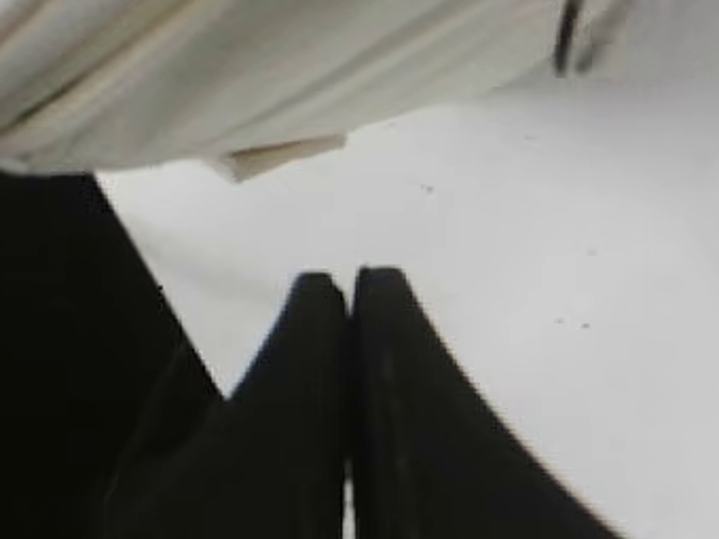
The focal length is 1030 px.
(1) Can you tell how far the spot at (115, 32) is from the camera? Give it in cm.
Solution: 10.0 centimeters, roughly.
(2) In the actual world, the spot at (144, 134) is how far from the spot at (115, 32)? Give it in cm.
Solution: The distance is about 2.2 centimeters.
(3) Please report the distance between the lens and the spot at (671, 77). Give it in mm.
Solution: Around 196 millimeters.
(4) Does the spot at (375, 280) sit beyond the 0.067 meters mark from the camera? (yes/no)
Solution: Yes
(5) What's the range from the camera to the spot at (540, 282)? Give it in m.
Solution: It's 0.218 meters away.
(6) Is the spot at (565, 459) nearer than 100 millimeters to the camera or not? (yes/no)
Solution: No
